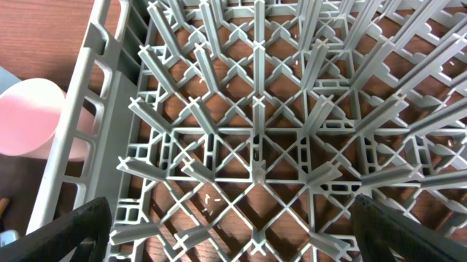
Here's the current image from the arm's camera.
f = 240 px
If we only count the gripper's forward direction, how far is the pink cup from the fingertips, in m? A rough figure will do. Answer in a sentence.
The forward offset of the pink cup from the gripper's fingertips along the tool axis is 0.14 m.
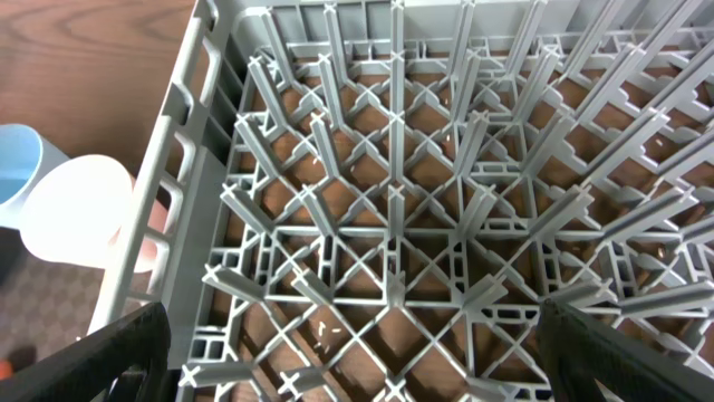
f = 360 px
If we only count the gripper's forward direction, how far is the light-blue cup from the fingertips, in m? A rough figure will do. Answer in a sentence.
The forward offset of the light-blue cup from the gripper's fingertips along the tool axis is 0.20 m.
